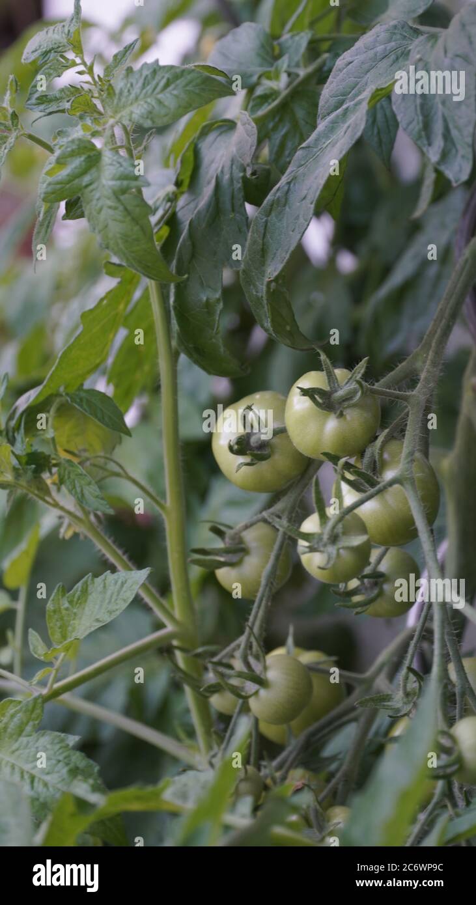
Where along the depth axis is point column 33, row 741, counting from the camera? Approx. 15 inches
Give me the range from the camera to the tomato leaf near column 315, row 174. Approx. 15 inches
What's the camera depth reading for the green tomato near column 396, row 501? Approx. 15 inches
Which is closer to where the photo was taken from, the green stem near column 178, row 515 or the pale green leaf near column 107, row 203? The pale green leaf
Say how far the pale green leaf near column 107, row 203 is from the green stem near column 178, row 515. Approx. 5 inches
